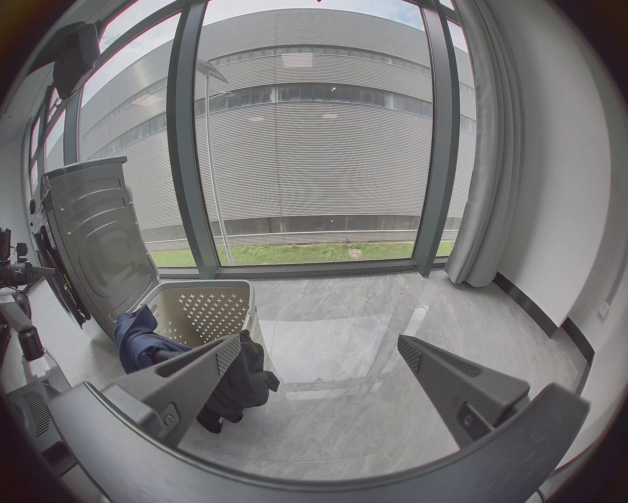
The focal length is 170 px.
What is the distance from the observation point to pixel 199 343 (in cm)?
58.7

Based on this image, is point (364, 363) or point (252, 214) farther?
point (252, 214)

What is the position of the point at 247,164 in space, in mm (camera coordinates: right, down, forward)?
(-375, -479, 854)

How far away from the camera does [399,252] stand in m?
1.180

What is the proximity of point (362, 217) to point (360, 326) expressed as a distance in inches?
25.25

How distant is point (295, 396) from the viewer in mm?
470

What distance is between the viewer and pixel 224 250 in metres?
1.078

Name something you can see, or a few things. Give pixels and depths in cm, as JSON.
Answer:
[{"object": "black garment", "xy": [245, 380], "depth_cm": 27.1}]

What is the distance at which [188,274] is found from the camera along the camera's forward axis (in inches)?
41.33

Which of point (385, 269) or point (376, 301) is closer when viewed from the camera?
point (376, 301)

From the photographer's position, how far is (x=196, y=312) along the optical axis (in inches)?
20.83

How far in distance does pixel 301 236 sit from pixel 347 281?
0.406 metres

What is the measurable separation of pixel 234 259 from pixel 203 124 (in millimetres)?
872

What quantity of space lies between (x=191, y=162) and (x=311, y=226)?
31.78 inches

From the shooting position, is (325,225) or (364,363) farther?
(325,225)

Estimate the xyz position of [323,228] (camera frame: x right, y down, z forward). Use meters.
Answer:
(0.058, -0.141, 1.059)

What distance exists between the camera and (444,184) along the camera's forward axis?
807mm

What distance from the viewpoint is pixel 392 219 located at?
41.76 inches
